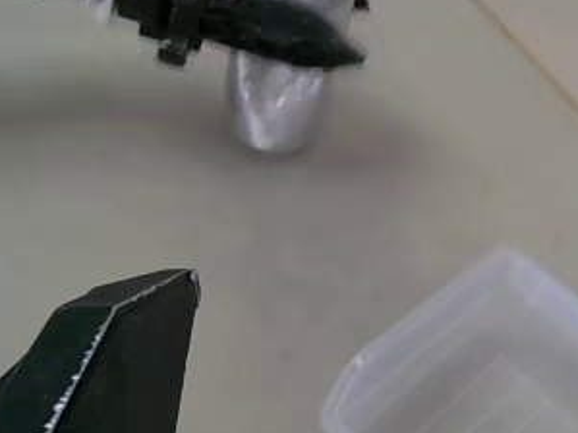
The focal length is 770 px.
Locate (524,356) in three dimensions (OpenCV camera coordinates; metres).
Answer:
(0.105, 0.062, 0.329)

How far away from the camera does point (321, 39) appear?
332 millimetres

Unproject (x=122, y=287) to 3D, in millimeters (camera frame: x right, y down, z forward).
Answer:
(-19, 8, 89)

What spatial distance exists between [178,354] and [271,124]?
0.929 ft

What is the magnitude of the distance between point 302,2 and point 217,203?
10.5 cm

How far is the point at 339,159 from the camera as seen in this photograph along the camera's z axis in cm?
40.2

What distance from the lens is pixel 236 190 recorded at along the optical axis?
0.380 metres

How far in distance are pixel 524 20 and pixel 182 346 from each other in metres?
0.463

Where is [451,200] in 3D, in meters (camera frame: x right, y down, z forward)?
(0.084, -0.008, 0.390)

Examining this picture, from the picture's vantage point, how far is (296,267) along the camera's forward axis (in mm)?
350

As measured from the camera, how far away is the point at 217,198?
14.78 inches

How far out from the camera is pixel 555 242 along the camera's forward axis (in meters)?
0.374

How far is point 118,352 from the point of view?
7.6 cm

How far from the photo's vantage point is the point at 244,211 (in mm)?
371

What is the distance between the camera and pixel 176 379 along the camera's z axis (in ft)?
0.317

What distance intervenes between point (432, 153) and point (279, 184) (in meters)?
0.090
